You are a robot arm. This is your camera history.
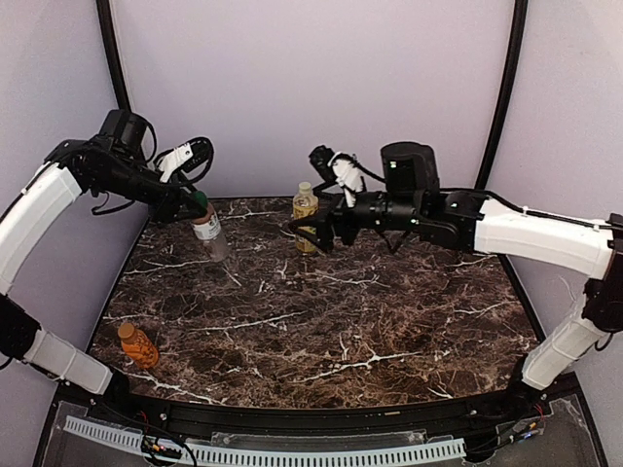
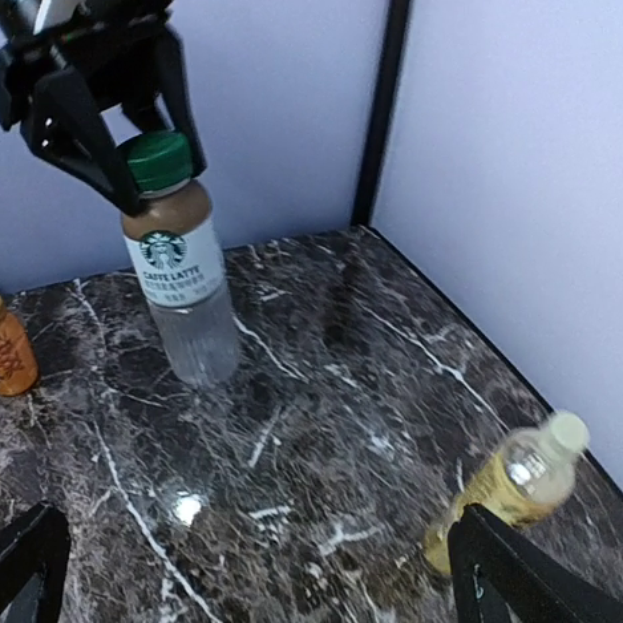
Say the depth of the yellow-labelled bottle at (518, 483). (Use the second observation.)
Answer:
0.249 m
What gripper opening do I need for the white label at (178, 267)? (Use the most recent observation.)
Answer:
0.050 m
